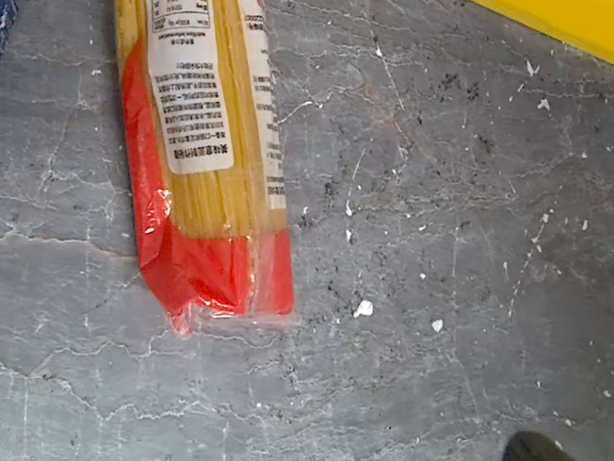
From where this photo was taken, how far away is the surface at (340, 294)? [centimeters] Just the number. 36.7
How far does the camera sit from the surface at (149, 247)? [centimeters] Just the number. 29.3
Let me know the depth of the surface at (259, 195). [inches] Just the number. 11.6
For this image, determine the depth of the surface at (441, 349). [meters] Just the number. 0.402
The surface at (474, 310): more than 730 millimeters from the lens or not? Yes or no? No
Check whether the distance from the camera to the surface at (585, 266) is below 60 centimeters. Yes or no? Yes
